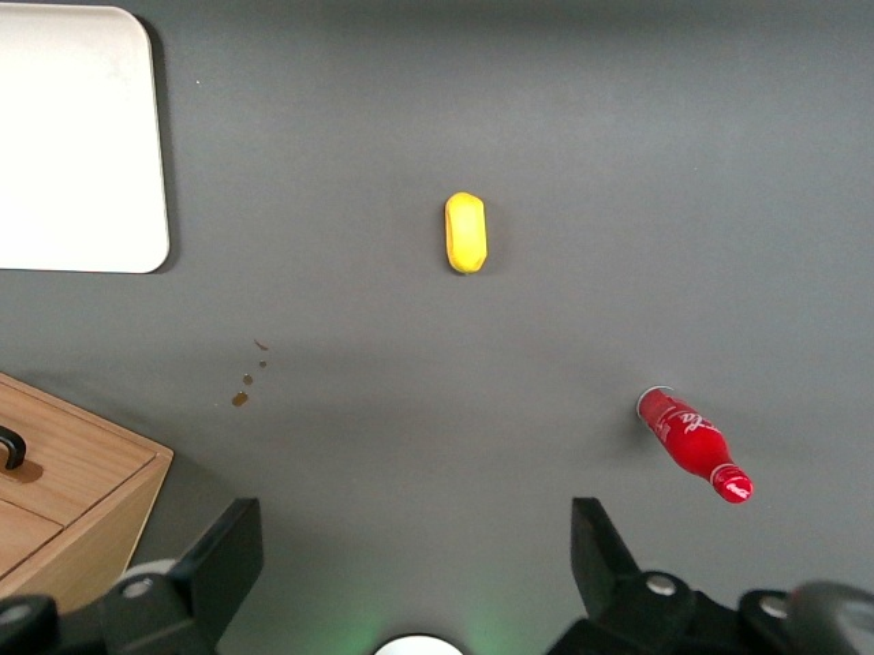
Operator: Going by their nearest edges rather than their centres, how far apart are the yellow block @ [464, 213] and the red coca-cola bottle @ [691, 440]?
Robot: 242 mm
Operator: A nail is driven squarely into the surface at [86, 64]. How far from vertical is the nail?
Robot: 1 degree
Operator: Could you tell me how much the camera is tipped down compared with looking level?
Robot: 77 degrees
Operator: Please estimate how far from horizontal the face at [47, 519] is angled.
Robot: 90 degrees
